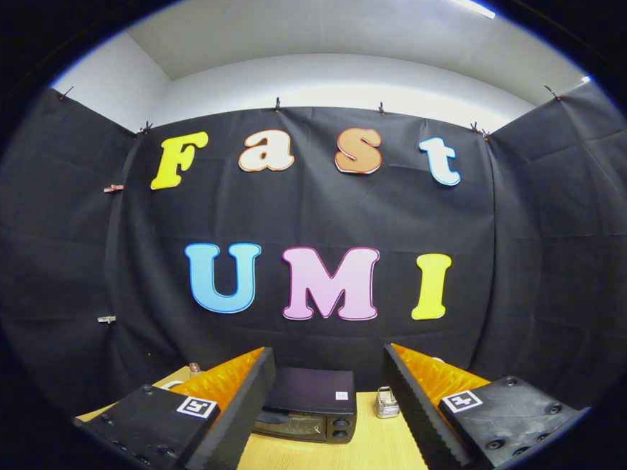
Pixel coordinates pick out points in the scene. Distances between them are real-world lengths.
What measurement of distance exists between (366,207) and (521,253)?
2.596 ft

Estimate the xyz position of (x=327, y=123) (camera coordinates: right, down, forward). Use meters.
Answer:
(0.057, -0.635, 1.042)

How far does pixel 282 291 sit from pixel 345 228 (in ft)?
1.25

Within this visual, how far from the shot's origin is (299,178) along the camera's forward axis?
0.98 m

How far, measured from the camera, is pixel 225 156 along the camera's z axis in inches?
40.15

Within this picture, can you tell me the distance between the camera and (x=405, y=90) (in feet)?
3.77

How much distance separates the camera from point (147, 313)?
0.88 metres

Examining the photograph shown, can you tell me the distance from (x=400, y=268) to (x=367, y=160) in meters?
0.57

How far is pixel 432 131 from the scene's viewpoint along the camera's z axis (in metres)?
1.04

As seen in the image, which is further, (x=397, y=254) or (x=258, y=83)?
(x=258, y=83)

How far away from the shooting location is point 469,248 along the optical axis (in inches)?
35.60

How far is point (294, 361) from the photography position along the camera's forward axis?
830 mm

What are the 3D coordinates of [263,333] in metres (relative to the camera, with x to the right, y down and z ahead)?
(-0.210, 0.456, 0.858)

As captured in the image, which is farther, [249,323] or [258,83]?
[258,83]

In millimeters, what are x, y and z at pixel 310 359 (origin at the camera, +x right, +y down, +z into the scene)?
(-20, 580, 829)

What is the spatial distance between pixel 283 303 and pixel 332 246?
32.5 cm

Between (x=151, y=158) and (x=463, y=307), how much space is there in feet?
6.04

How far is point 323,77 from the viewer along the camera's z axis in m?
1.18

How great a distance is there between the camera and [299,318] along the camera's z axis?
863 millimetres

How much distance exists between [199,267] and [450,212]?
1.15 m

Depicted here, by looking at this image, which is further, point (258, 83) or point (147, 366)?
point (258, 83)
